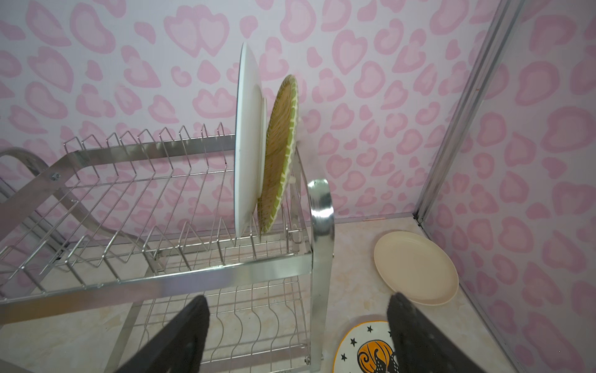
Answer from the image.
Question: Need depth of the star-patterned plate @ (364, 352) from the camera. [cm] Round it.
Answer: 42 cm

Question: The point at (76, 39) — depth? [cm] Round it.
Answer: 39 cm

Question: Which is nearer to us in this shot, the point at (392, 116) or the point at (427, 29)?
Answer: The point at (427, 29)

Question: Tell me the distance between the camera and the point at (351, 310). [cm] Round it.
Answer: 49 cm

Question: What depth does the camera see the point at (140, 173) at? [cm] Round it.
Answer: 57 cm

